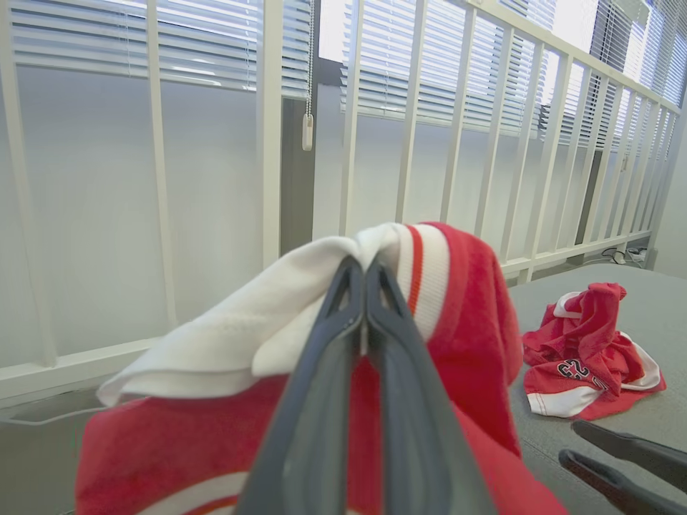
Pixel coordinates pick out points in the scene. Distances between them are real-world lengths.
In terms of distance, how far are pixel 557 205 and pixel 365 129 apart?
113.3 cm

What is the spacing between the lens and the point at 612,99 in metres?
1.54

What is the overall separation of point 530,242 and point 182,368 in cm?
153.7

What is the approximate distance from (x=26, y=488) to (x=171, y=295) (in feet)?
1.27

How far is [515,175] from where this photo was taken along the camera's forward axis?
1277 mm

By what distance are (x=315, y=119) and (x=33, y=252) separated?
2.109 feet

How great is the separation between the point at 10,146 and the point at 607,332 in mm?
857

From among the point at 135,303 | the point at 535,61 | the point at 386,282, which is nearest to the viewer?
the point at 386,282

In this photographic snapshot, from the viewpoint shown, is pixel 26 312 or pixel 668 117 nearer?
pixel 26 312

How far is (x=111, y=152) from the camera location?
751mm

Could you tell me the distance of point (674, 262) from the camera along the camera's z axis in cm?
213.3

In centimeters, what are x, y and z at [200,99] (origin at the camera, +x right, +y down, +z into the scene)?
(-33.7, -37.4, 81.4)

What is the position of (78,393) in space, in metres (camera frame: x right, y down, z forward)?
(-0.608, 0.312, 0.800)

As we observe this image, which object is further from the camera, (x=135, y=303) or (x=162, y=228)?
(x=135, y=303)

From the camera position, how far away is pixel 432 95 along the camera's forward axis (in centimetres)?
100.3

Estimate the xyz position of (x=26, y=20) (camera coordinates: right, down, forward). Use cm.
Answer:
(-49.6, -37.0, 51.1)

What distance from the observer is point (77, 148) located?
2.348 feet

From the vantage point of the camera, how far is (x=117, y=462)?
94 mm

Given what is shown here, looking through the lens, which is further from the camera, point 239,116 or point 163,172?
point 239,116

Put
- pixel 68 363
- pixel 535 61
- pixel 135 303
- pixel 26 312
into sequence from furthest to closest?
1. pixel 535 61
2. pixel 135 303
3. pixel 26 312
4. pixel 68 363

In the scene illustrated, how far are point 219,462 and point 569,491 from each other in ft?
1.45

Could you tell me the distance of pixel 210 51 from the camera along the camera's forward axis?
0.69 meters

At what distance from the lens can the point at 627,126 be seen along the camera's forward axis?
170.5 cm
